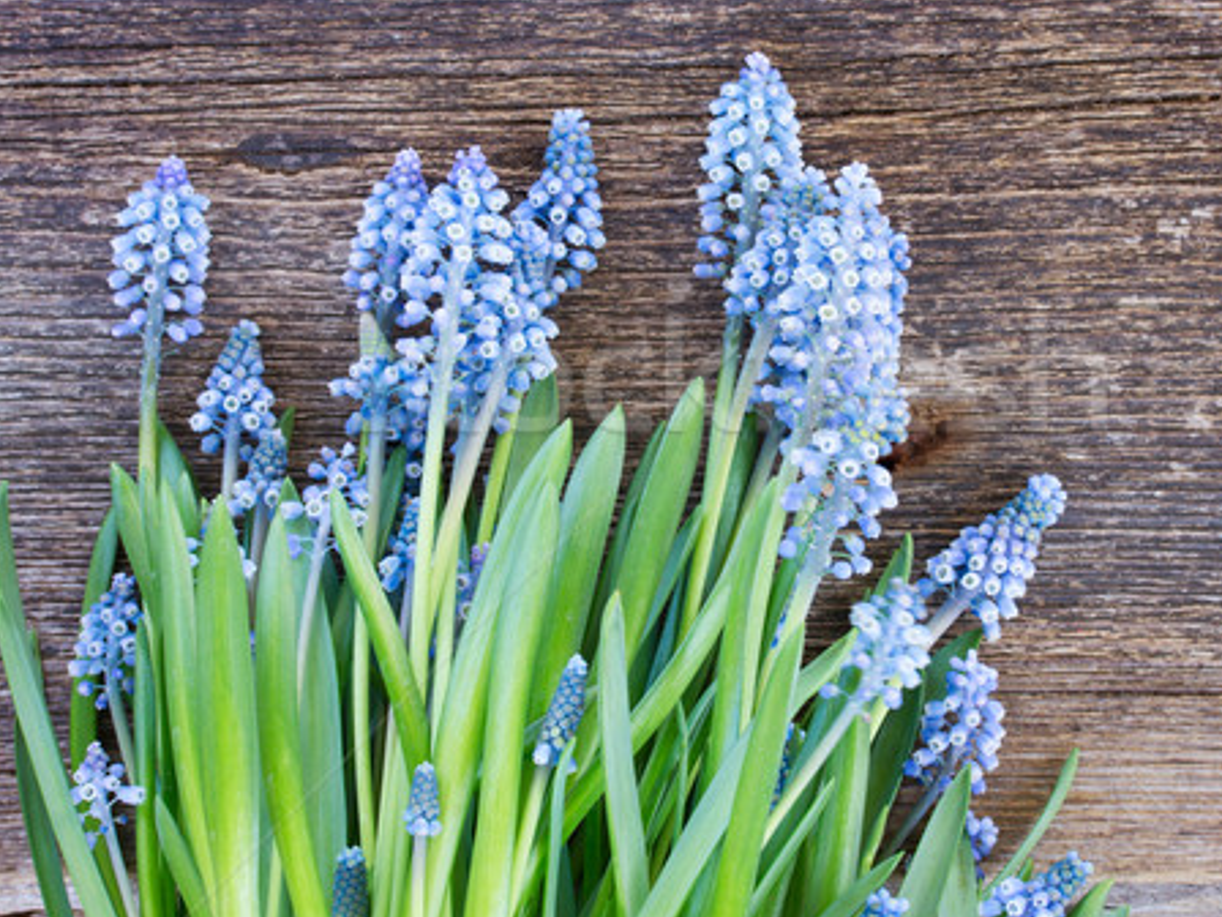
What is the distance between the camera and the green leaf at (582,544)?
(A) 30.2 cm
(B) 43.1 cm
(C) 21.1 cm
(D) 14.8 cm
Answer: (A)
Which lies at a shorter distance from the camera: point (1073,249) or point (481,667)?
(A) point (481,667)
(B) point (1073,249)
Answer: (A)
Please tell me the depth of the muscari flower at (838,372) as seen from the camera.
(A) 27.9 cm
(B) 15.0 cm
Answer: (A)
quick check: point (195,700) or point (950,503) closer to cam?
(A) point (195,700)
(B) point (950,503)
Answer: (A)
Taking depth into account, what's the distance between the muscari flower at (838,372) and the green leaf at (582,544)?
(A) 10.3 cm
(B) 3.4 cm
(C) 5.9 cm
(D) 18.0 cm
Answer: (C)
